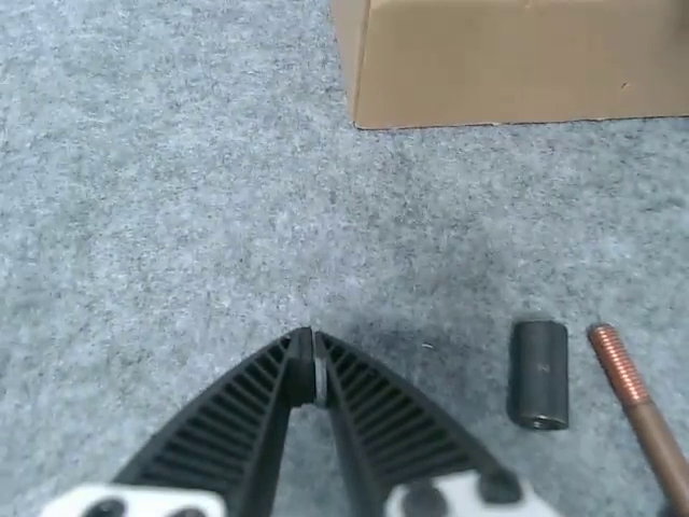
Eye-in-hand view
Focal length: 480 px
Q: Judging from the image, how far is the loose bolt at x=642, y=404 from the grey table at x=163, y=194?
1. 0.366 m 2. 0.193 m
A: 2
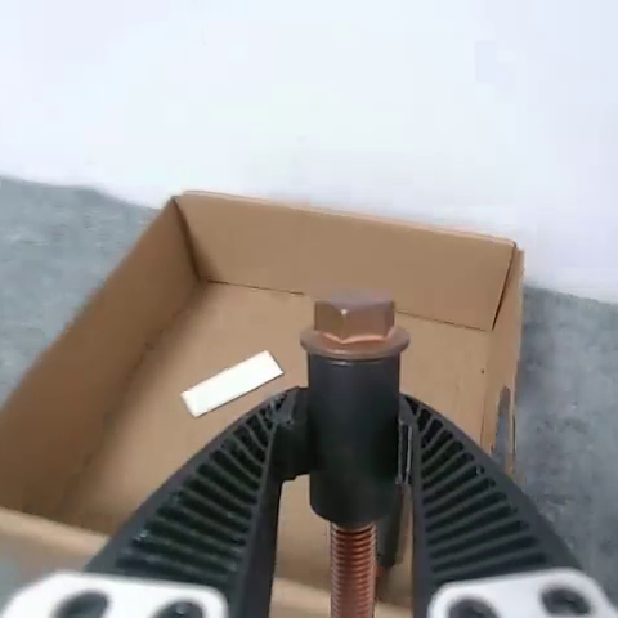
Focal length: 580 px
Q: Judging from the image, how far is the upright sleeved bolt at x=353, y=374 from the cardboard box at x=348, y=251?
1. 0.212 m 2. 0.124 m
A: 1
